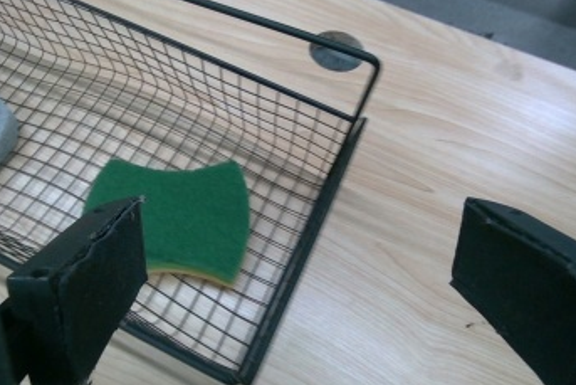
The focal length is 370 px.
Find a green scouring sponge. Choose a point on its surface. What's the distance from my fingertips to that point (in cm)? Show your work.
Where the fingertips would meet: at (295, 211), depth ~ 11.2 cm
Green scouring sponge: at (182, 217), depth ~ 21.6 cm
Ahead = object depth - fingertip depth = 21.6 - 11.2 = 10.4 cm
Right of the fingertips ~ -5.9 cm
Down from the fingertips ~ 1.0 cm
Straight-line distance = sqrt(ahead**2 + right**2 + down**2) = sqrt(10.4**2 + (-5.9)**2 + 1.0**2) = 12.0 cm
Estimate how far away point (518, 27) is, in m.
1.247
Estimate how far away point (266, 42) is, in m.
0.322
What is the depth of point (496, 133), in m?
0.292
